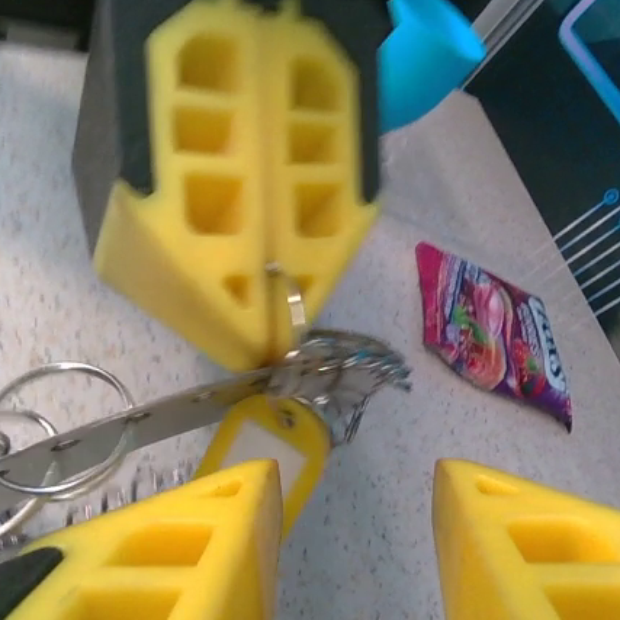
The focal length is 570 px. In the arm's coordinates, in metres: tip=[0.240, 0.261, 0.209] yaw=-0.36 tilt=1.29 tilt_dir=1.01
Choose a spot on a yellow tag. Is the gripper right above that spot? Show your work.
Yellow tag: pixel (264, 427)
Going straight down, the gripper lands: below the picture
Gap right in the picture ≈ -0.009 m
Gap up in the picture ≈ 0.017 m
Picture right, in the arm's axes = (cos(yaw), sin(yaw)) = (cos(-0.36), sin(-0.36)) = (0.936, -0.352)
Picture up, in the arm's axes = (-sin(yaw), cos(yaw)) = (0.352, 0.936)
Move = gap right · picture right + gap up · picture up = -0.009 · (0.936, -0.352) + 0.017 · (0.352, 0.936) = (-0.002, 0.019) m
Target = tip + move = (0.240, 0.261) + (-0.002, 0.019) = (0.238, 0.280) m
Distance to move = √((-0.002)² + 0.019²) = 0.019 m
Lined up (within 0.02 m)? 0.019 < 0.02, so yes
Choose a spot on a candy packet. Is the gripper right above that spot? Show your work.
Candy packet: pixel (487, 325)
Going straight down, the gripper lands: below the picture
Gap right in the picture ≈ 0.241 m
Gap up in the picture ≈ 0.254 m
Picture right, in the arm's axes = (cos(yaw), sin(yaw)) = (cos(-0.36), sin(-0.36)) = (0.936, -0.352)
Picture up, in the arm's axes = (-sin(yaw), cos(yaw)) = (0.352, 0.936)
Move = gap right · picture right + gap up · picture up = 0.241 · (0.936, -0.352) + 0.254 · (0.352, 0.936) = (0.315, 0.153) m
Target = tip + move = (0.240, 0.261) + (0.315, 0.153) = (0.555, 0.414) m
Distance to move = √(0.315² + 0.153²) = 0.350 m
Lined up (within 0.02 m)? 0.350 ≥ 0.02, so no
